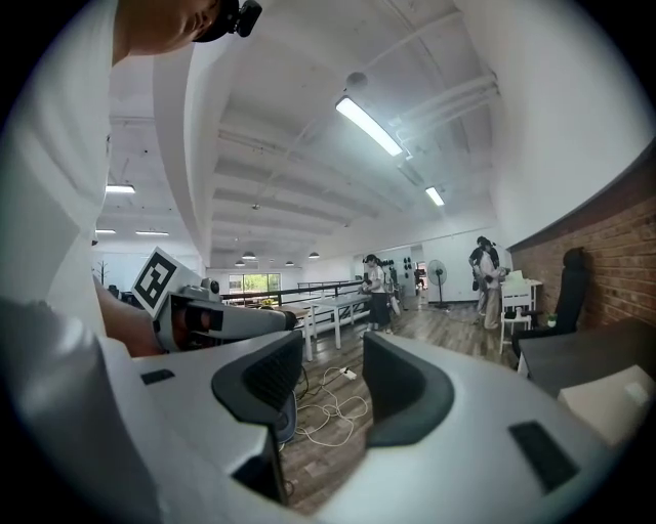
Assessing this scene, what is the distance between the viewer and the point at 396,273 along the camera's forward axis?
4944 millimetres

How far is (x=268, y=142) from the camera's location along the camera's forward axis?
6.825 feet

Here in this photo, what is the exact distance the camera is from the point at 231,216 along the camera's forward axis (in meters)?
4.241

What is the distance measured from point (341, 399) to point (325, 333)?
6.212 ft

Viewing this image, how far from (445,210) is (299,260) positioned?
498.9cm

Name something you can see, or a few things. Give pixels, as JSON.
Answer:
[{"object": "folder", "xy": [615, 394]}]

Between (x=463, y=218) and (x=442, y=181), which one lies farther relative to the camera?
(x=463, y=218)

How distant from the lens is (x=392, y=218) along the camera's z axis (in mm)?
5121

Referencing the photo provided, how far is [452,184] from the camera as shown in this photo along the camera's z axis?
3065mm

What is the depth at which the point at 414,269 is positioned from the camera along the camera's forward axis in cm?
475.3

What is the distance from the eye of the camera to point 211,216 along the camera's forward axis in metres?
4.022

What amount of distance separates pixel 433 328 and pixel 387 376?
3.475m

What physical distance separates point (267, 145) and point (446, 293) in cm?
568.9

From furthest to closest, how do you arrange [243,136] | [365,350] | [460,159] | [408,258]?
1. [408,258]
2. [460,159]
3. [243,136]
4. [365,350]

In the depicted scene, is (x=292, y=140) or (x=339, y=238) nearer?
(x=292, y=140)

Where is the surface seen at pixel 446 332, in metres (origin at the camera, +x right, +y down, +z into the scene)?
(2.054, 1.366, 2.281)

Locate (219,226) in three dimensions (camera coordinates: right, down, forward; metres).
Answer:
(-3.926, -1.057, 4.611)

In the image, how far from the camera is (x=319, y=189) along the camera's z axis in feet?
12.301
